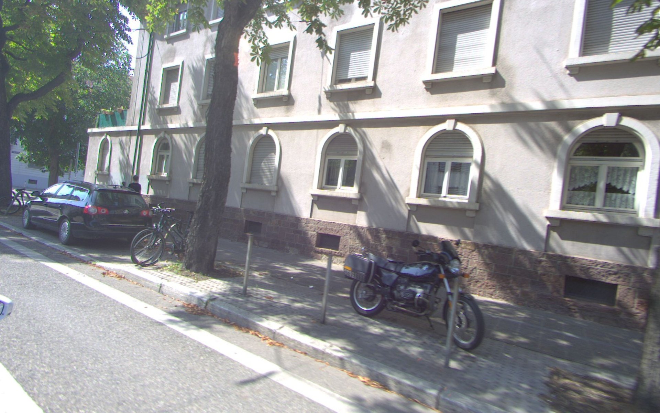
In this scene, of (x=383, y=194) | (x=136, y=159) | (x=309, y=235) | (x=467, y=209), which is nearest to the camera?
(x=467, y=209)

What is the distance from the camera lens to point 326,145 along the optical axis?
1014 cm

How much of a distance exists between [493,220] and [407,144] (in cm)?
276

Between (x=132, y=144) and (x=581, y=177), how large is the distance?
17411mm

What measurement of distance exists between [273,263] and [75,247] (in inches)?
181

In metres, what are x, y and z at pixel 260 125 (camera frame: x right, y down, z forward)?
(-2.45, -2.96, 11.61)

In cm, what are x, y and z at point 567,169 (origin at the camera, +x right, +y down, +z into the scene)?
(475, -90, 683)

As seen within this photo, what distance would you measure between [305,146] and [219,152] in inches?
180

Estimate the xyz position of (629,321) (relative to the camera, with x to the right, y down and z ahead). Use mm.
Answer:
(5413, 1842, 6163)

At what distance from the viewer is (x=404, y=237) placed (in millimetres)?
8531

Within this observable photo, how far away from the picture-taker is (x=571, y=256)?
22.0ft

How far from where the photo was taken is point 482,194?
7.68 meters

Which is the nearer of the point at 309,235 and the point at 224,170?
the point at 224,170

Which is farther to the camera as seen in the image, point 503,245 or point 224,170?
point 503,245

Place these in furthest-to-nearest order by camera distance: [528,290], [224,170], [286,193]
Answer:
[286,193]
[528,290]
[224,170]

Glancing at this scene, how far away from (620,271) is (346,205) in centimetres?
607

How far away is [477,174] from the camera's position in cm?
770

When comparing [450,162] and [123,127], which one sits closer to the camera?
[450,162]

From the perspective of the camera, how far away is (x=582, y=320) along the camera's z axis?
6292mm

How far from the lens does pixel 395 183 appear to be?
347 inches

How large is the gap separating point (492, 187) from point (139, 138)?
15.3m

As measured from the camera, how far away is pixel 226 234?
12.1m

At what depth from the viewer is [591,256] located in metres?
6.53
